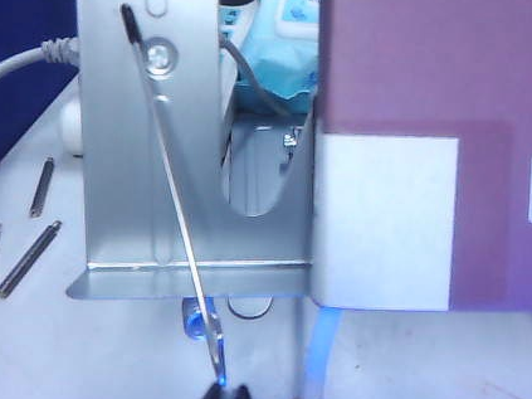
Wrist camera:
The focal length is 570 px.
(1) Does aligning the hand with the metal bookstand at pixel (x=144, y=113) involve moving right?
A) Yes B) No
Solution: B
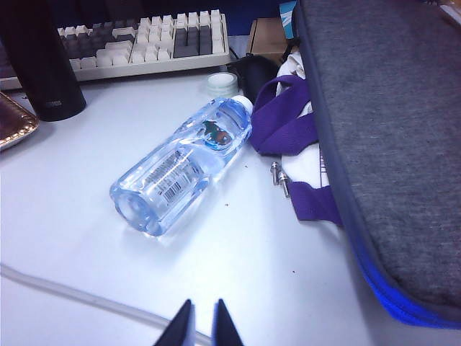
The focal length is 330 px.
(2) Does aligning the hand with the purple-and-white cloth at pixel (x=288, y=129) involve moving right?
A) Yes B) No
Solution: A
